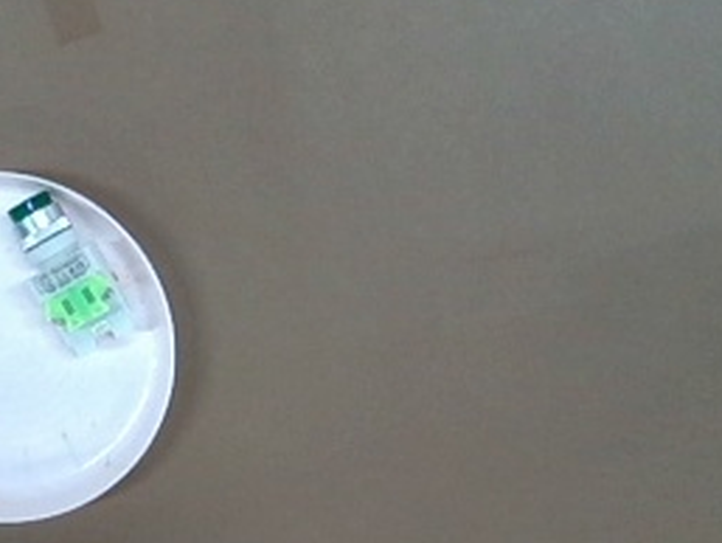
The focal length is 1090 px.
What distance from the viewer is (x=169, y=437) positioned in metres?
0.568

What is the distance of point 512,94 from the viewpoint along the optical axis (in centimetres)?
56.4

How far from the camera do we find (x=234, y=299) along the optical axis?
562mm

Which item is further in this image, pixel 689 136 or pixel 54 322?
pixel 689 136

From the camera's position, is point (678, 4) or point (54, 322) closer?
point (54, 322)

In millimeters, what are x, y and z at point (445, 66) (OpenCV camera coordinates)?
(39, -101, 559)

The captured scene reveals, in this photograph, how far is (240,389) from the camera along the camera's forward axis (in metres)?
0.568

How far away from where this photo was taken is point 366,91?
0.557m

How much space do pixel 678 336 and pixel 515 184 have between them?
0.115m

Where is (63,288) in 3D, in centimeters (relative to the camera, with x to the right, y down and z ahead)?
(-14.9, 0.8, 52.9)

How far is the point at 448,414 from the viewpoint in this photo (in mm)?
580

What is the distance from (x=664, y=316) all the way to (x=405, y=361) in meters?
0.132

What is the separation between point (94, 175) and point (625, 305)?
0.914 feet

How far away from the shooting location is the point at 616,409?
588 mm

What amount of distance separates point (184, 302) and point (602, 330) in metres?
0.215

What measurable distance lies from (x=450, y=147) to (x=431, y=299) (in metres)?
0.077

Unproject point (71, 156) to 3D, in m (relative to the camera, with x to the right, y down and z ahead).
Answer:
(-0.148, -0.059, 0.546)

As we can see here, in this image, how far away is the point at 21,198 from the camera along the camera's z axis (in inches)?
21.13

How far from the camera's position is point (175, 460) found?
22.42 inches

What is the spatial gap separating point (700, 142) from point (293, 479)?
0.266 meters
